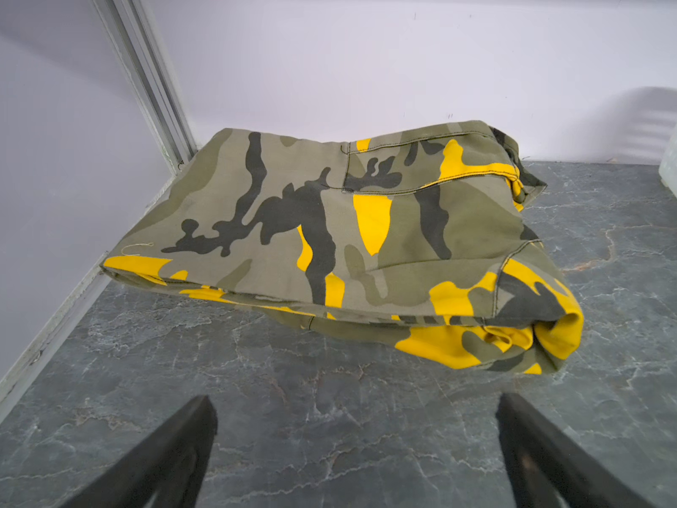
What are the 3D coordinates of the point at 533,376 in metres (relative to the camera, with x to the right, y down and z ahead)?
(0.141, 0.082, 0.201)

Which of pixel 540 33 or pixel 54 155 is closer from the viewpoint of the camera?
pixel 54 155

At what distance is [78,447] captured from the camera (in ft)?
0.609

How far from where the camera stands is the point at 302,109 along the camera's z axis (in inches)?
15.99

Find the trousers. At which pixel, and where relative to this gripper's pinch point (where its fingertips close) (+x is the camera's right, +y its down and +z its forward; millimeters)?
(334,246), offset (-5, -56, 150)

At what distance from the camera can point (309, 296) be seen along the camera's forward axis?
0.204 metres

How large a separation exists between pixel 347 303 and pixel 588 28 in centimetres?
40.5

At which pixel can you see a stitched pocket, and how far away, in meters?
[422, 167], 0.282 meters

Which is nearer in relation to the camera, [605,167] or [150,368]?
[150,368]

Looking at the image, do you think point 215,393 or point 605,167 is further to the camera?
point 605,167

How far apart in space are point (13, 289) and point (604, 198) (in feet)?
2.003

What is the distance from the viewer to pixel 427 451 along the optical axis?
0.175 meters

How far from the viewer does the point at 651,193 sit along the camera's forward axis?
329 millimetres

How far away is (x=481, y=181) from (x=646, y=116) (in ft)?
1.065

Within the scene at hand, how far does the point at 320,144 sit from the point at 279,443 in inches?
10.77

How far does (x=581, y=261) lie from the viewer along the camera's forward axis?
0.268 meters

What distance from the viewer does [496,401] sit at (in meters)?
0.192

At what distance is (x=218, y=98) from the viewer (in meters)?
0.411

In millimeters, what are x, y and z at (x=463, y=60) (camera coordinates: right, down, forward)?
(156, -225, 346)
